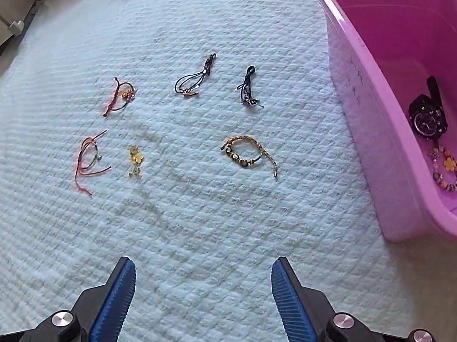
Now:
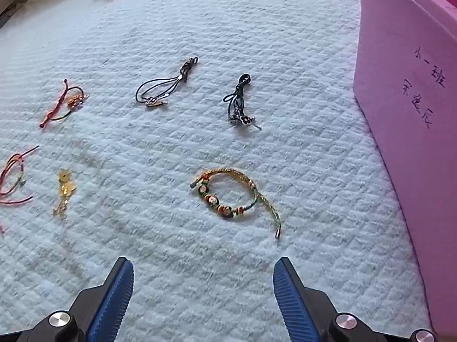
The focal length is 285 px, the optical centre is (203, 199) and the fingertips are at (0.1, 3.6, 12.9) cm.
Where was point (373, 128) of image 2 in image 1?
[341, 100]
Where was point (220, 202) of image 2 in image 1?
[240, 157]
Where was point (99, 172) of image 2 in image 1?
[159, 145]
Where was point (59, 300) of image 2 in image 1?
[142, 230]
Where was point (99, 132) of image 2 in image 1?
[153, 117]
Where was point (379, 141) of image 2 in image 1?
[345, 110]
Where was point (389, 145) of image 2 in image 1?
[348, 114]
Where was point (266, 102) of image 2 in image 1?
[266, 86]
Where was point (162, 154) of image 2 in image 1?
[200, 129]
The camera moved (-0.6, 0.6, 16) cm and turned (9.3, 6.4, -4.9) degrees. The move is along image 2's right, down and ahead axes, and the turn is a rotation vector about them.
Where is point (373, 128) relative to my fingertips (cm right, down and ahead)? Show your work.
Match in image 1: (341, 100)
Lens distortion: significant, but it mostly cancels in the depth
With the camera's turn undone = (341, 100) rotated by (-9.3, -6.4, 4.9) degrees = (305, 162)
Disparity in x = 305 - 373 = -68 px
Pixels from centre = 305 - 203 = 102 px
Depth = (focal length × move right - pixels from centre × move ahead) / disparity = (285 × (-0.6) - 102 × 16) / (-68) = (-171 - 1632) / (-68) = -1803 / (-68) = 26.5 cm
Right of the camera ≈ 18.7 cm
Down from the camera ≈ -7.9 cm
Offset = (right, down, depth) - fingertips = (18.7, -7.9, 26.5) - (0.1, 3.6, 12.9) = (18.6, -11.5, 13.6) cm
Between the fingers? no
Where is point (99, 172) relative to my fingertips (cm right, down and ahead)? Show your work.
Match in image 1: (159, 145)
Lens distortion: too large to triangulate
Depth by eye ≈ 29.0 cm
Right of the camera ≈ -11.2 cm
Down from the camera ≈ -3.0 cm
Offset = (right, down, depth) - fingertips = (-11.2, -3.0, 29.0) - (0.1, 3.6, 12.9) = (-11.3, -6.6, 16.1) cm
Between the fingers? no
